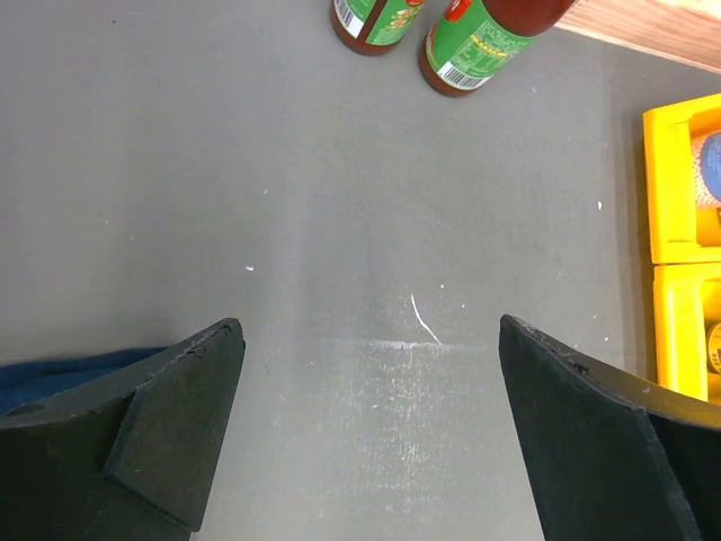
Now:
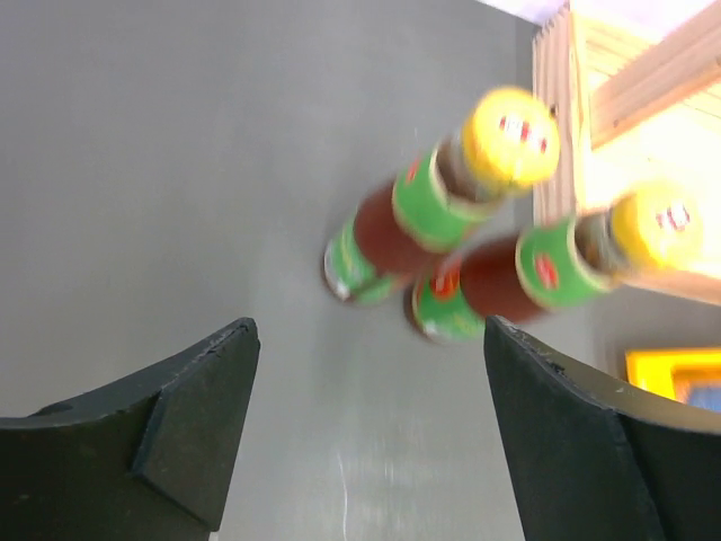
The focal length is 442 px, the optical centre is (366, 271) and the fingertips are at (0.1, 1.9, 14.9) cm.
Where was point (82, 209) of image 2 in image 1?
out of view
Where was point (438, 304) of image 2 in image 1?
[455, 28]
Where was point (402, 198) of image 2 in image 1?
out of view
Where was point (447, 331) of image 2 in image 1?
[464, 63]
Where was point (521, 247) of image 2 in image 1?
out of view
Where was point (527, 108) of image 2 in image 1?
out of view
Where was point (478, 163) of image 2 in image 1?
out of view
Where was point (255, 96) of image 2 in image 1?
out of view
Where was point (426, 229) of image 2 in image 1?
out of view
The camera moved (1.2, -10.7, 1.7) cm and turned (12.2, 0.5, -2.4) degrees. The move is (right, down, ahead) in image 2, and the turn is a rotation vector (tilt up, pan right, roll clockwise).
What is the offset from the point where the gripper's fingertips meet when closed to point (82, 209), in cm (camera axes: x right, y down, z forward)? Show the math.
Match in image 1: out of view, so can't triangulate
Estimated depth ≈ 27.2 cm
Right of the camera ≈ -17.7 cm
Down from the camera ≈ -3.9 cm
From the fingertips = (right, down, depth) − fingertips = (-17.7, -3.9, 27.2) − (0.1, 1.9, 14.9) = (-17.8, -5.8, 12.3) cm
Between the fingers? no
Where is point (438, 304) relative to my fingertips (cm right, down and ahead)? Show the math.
Match in image 1: (455, 28)
Lens distortion: small
Without the rotation = (455, 28) rotated by (-12.2, -0.5, 2.4) degrees = (451, 143)
Disparity in y = 143 − 304 = -161 px
Pixels from centre = 143 − 271 = -128 px
Depth = (focal length × move down − pixels from centre × move ahead) / disparity = (442 × (-10.7) − (-128) × 1.7) / (-161) = (-4729.4 − (-217.6)) / (-161) = -4511.8 / (-161) = 28.0 cm
Right of the camera = (x − centre x) × depth / focal length = (438 − 366) × 28.0 / 442 = 4.6 cm
Down from the camera = (y − centre y) × depth / focal length = (304 − 271) × 28.0 / 442 = 2.1 cm
From the fingertips = (right, down, depth) − fingertips = (4.6, 2.1, 28.0) − (0.1, 1.9, 14.9) = (4.5, 0.2, 13.1) cm
Between the fingers? no
